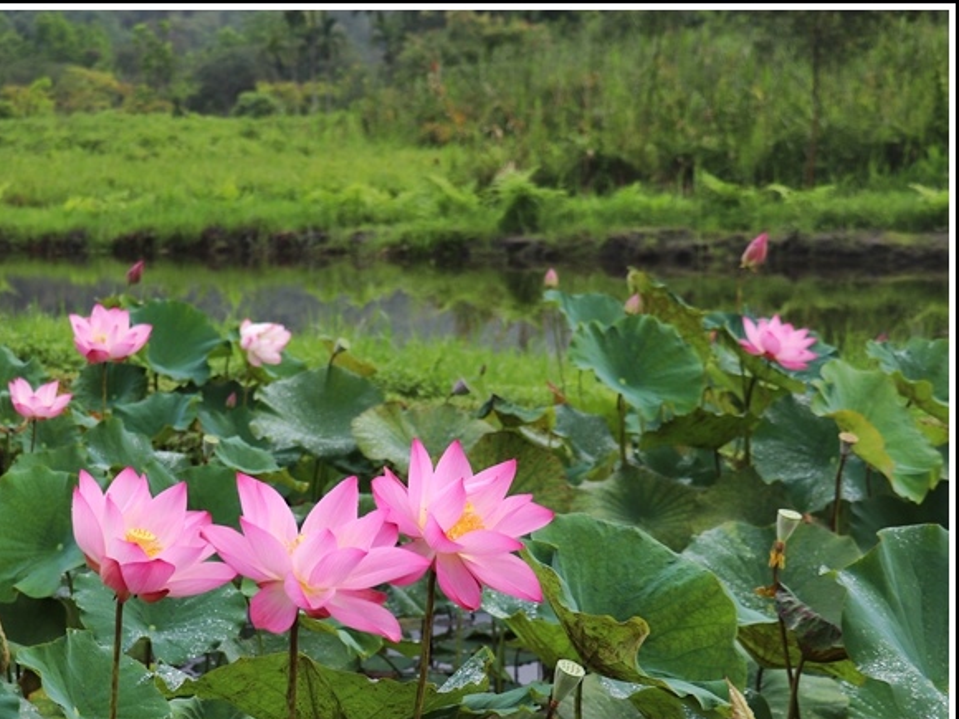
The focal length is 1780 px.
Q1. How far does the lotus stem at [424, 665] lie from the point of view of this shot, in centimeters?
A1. 184.1cm

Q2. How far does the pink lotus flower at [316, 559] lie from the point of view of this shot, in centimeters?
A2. 180.7cm

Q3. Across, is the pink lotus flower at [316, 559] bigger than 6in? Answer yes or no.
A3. yes

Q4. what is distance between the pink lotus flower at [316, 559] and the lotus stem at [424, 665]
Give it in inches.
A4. 6.4in

